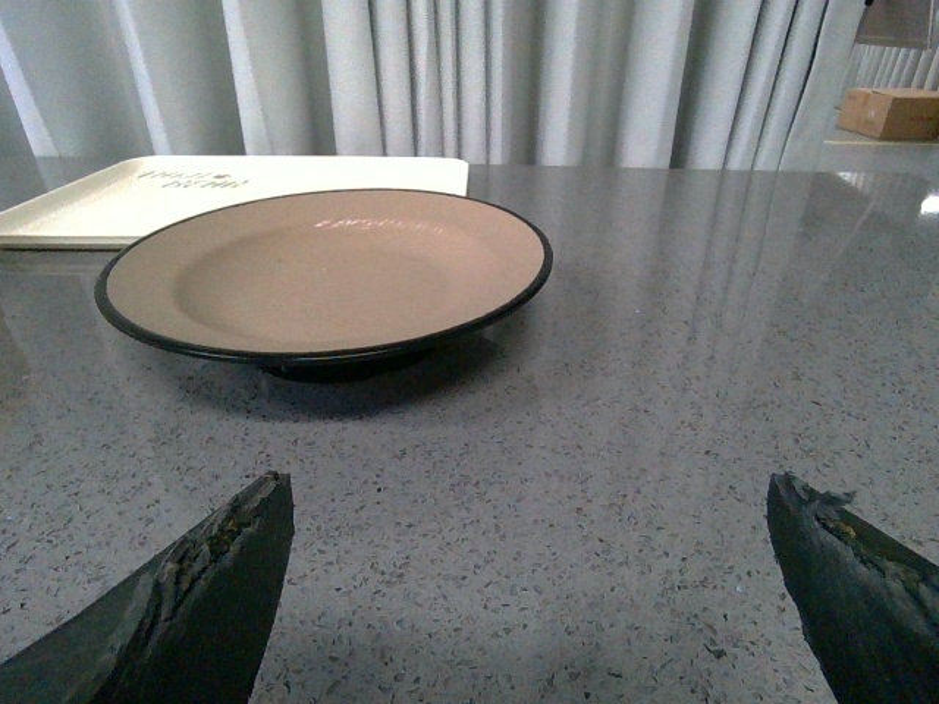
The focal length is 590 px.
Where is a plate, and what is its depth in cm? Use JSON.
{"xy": [330, 277], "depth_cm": 35.0}
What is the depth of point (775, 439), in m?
0.249
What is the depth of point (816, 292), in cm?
38.3
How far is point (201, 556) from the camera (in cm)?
7.5
